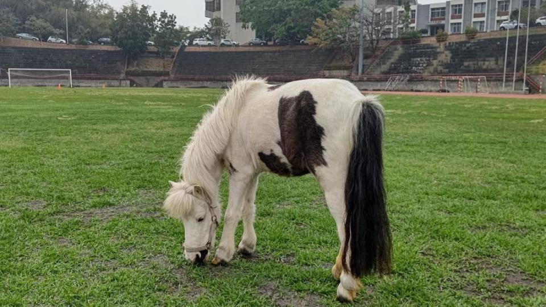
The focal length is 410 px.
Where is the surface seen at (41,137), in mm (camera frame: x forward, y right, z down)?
(9477, -5315, -360)

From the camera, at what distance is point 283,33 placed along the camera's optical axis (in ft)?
178

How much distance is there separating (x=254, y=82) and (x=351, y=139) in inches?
43.0

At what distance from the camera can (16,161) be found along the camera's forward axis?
7.07 m

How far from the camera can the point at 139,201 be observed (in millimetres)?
5109

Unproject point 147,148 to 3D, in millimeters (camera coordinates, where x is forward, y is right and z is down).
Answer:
(8508, -2589, -100)

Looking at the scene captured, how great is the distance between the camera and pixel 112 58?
2164 inches

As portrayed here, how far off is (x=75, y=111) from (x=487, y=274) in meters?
15.4

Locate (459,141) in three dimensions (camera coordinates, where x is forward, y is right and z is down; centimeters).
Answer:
(935, 424, -26)

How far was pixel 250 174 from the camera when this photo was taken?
3.32 metres

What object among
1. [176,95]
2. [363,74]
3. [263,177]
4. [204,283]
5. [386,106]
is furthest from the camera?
[363,74]

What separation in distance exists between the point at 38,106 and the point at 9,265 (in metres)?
15.7

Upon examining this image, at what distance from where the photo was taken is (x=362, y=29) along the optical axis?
45094 millimetres

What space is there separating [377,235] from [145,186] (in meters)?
3.98

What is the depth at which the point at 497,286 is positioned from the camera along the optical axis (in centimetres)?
304

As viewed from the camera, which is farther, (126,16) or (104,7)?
(104,7)

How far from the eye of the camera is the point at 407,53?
149ft

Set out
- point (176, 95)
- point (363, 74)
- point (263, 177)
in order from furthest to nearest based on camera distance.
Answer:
1. point (363, 74)
2. point (176, 95)
3. point (263, 177)

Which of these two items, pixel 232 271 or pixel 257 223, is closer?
pixel 232 271

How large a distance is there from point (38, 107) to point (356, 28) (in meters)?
38.0

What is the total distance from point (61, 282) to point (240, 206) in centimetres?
144

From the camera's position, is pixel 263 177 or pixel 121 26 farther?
pixel 121 26

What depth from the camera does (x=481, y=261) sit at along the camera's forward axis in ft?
11.3
